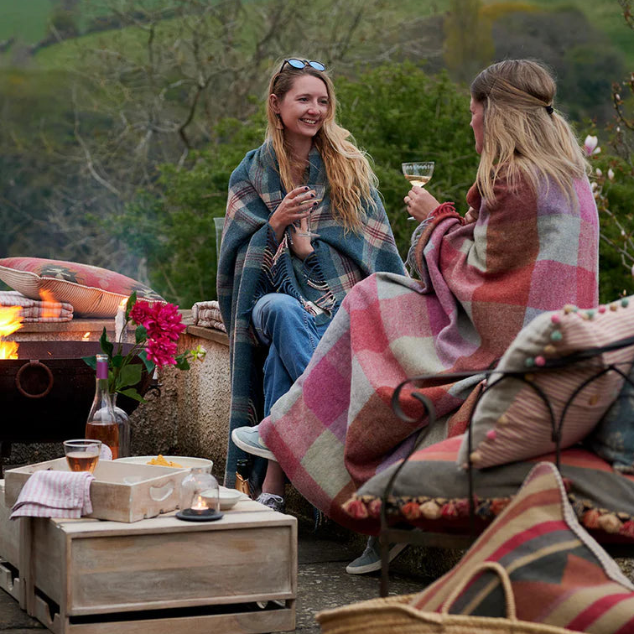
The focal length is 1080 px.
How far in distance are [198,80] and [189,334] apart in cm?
897

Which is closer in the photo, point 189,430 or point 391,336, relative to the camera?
point 391,336

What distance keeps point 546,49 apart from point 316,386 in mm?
23809

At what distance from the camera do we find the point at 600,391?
6.69 feet

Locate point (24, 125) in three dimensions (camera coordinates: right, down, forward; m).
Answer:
(-5.81, -3.81, 21.51)

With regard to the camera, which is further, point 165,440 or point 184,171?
point 184,171

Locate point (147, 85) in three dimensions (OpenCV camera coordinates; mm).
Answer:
(-2281, -3104, 14519)

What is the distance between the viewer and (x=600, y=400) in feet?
6.76

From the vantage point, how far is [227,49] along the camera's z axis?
14033 millimetres

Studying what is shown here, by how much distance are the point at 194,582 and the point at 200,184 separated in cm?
689

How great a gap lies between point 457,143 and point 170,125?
6.17 m

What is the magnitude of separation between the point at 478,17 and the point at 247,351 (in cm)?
2230

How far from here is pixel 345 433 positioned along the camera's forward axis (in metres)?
3.19

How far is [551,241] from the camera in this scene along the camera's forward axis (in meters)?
2.92

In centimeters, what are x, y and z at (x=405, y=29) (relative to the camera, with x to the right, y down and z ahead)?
(119, -388, 1453)

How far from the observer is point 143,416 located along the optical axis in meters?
5.60

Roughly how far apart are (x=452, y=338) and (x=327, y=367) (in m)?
0.42

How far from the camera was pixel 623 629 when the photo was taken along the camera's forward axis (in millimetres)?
1795

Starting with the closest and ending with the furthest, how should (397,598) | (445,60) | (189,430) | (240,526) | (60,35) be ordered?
(397,598) < (240,526) < (189,430) < (60,35) < (445,60)

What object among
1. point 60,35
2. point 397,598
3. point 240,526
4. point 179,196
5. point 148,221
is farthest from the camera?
point 60,35

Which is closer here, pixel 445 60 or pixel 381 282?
pixel 381 282

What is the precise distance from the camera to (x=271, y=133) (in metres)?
4.41

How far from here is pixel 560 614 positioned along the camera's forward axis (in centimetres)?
183
